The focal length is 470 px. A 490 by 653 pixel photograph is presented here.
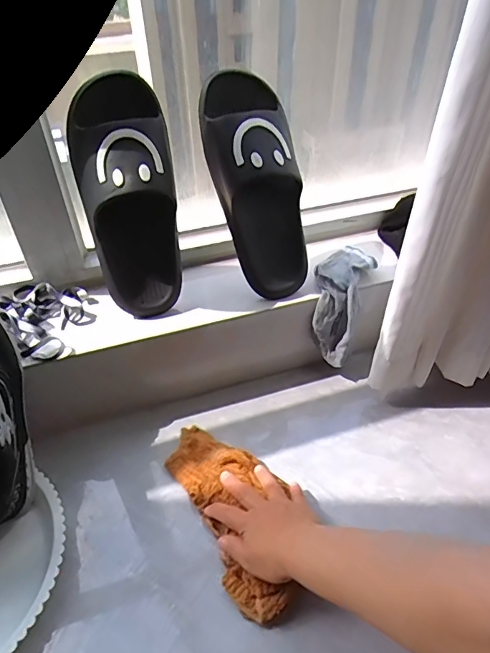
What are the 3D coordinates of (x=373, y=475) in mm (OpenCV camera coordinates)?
(155, 179, 566)

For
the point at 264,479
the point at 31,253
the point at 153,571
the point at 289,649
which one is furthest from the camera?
the point at 31,253

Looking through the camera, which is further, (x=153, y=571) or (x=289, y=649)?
(x=153, y=571)

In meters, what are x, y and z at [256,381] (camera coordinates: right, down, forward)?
(0.018, 0.083, 0.699)

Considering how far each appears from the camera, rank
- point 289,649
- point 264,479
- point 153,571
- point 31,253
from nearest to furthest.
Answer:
point 289,649 → point 153,571 → point 264,479 → point 31,253

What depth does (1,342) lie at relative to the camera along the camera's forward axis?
1.719 ft

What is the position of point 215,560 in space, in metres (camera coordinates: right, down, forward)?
(-0.031, 0.249, 0.498)

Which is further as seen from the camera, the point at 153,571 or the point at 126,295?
the point at 126,295

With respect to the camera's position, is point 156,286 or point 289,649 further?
point 156,286

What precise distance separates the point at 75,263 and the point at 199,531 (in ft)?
1.257

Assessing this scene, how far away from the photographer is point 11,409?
1.677 ft

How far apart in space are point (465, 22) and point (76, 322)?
0.517 meters

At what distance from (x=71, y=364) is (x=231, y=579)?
34.4cm

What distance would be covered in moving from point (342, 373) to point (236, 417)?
0.165 meters

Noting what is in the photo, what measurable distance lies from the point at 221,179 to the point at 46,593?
48.7 centimetres

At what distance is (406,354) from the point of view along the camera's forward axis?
59.0 centimetres

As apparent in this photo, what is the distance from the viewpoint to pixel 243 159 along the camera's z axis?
54.3 centimetres

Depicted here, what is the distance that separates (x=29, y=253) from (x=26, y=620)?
1.383 ft

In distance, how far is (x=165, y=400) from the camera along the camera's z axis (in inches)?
26.82

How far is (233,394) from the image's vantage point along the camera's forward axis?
2.285ft

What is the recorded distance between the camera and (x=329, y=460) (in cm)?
58.2

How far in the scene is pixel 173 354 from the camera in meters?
0.684

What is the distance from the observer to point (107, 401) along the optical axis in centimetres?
65.5
